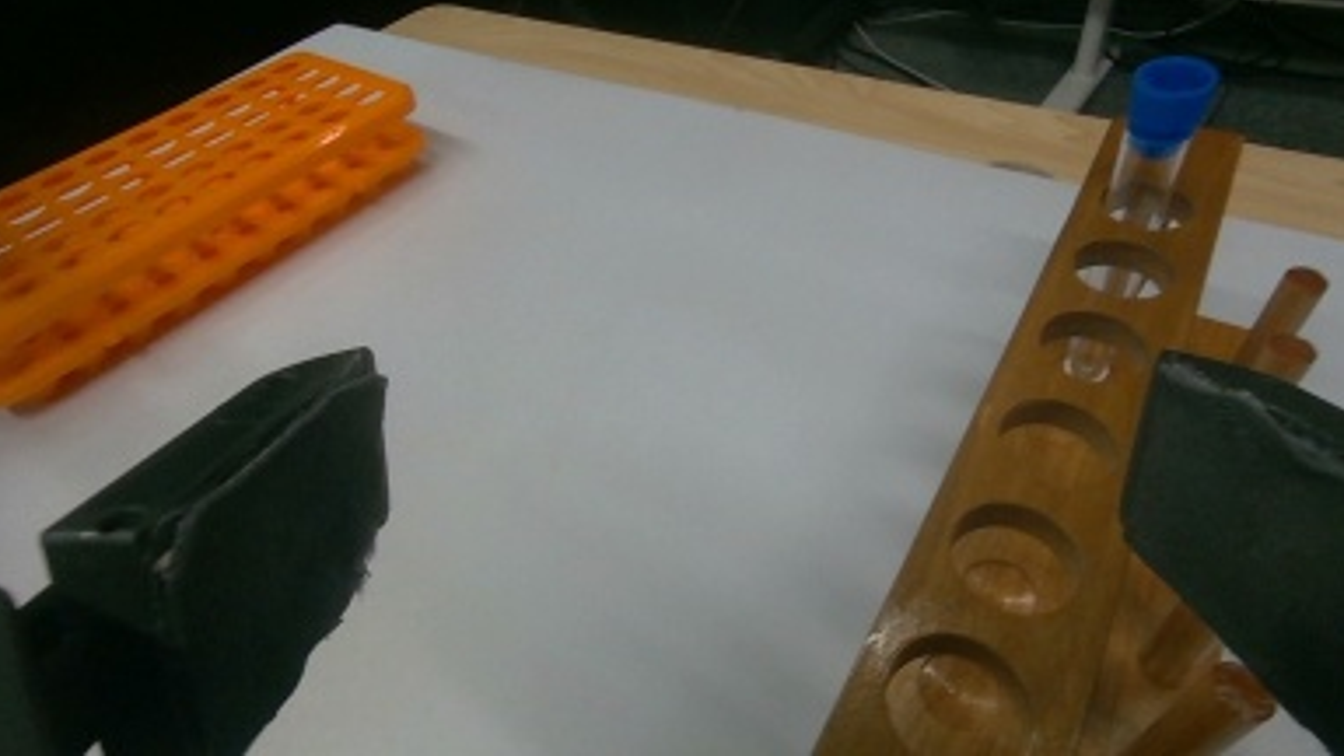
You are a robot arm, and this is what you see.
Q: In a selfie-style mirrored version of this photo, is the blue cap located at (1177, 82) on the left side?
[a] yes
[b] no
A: a
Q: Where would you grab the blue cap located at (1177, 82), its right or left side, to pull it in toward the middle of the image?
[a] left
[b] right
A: a
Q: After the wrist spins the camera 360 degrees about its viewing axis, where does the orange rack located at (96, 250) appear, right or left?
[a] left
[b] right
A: a
